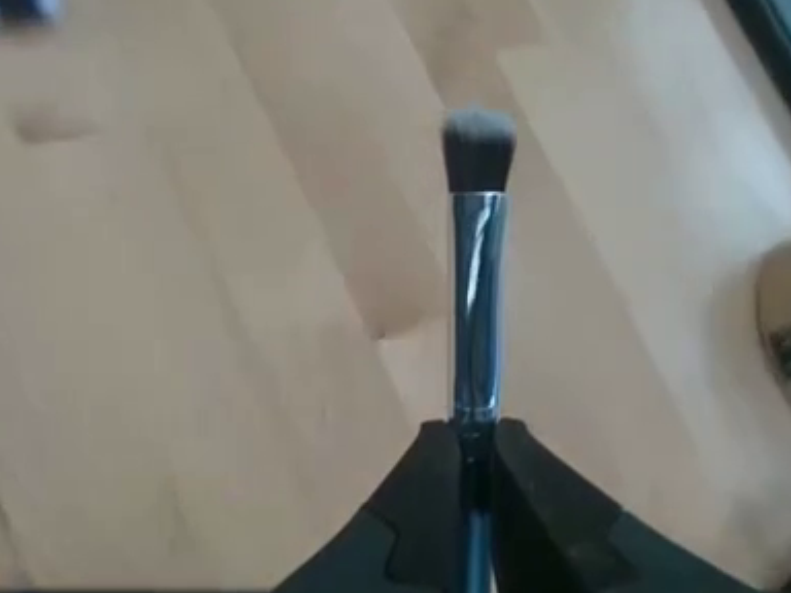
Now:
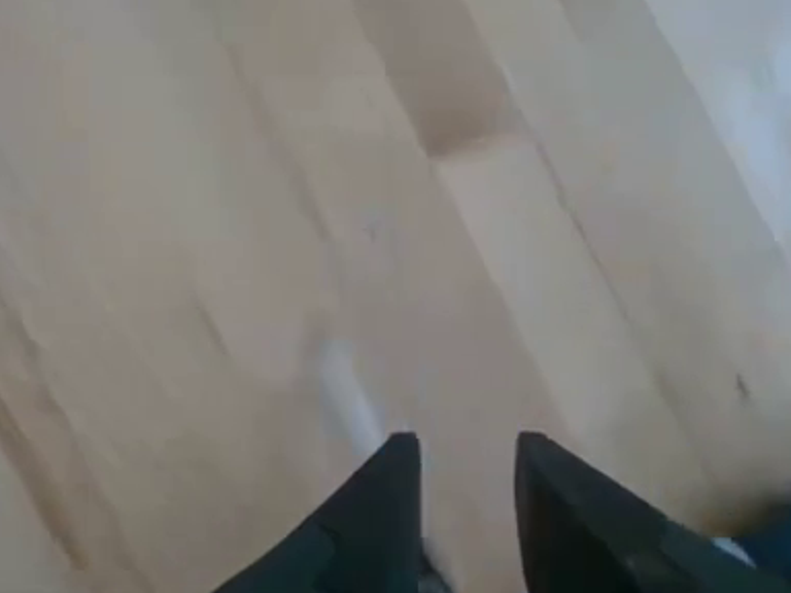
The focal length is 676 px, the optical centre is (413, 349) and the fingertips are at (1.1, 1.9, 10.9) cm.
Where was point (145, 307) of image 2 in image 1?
[114, 486]
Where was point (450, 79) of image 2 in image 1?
[394, 270]
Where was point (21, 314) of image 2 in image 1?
[1, 497]
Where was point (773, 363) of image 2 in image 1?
[672, 510]
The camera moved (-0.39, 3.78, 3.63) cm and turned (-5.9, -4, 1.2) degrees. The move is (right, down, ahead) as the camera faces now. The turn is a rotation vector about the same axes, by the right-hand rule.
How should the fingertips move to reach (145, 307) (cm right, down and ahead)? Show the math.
In image 1: (114, 486)
Lens distortion: small
Without the rotation = (114, 486) rotated by (5.9, 4, -1.2) degrees = (175, 417)
Disparity in y = 417 − 307 = 110 px
Pixels from centre = 417 − 349 = 68 px
Depth = (focal length × move down − pixels from centre × move ahead) ÷ disparity = (676 × 3.78 − 68 × 3.63) ÷ 110 = (2555.28 − 246.84) ÷ 110 = 2308.44 ÷ 110 = 21.0 cm
Right of the camera = (x − centre x) × depth ÷ focal length = (145 − 413) × 21.0 ÷ 676 = -8.3 cm
Down from the camera = (y − centre y) × depth ÷ focal length = (307 − 349) × 21.0 ÷ 676 = -1.3 cm
Offset = (right, down, depth) − fingertips = (-8.3, -1.3, 21.0) − (1.1, 1.9, 10.9) = (-9.4, -3.2, 10.1) cm
Would closing now pinch that exact spot? no
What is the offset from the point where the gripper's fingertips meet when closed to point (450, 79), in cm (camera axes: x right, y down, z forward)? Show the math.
In image 1: (394, 270)
Lens distortion: small
Without the rotation = (394, 270) rotated by (5.9, 4, -1.2) degrees = (439, 198)
Disparity in y = 198 − 79 = 119 px
Pixels from centre = 198 − 349 = -151 px
Depth = (focal length × move down − pixels from centre × move ahead) ÷ disparity = (676 × 3.78 − (-151) × 3.63) ÷ 119 = (2555.28 − (-548.13)) ÷ 119 = 3103.41 ÷ 119 = 26.1 cm
Right of the camera = (x − centre x) × depth ÷ focal length = (450 − 413) × 26.1 ÷ 676 = 1.4 cm
Down from the camera = (y − centre y) × depth ÷ focal length = (79 − 349) × 26.1 ÷ 676 = -10.4 cm
Offset = (right, down, depth) − fingertips = (1.4, -10.4, 26.1) − (1.1, 1.9, 10.9) = (0.3, -12.3, 15.2) cm
Would closing now pinch that exact spot? no
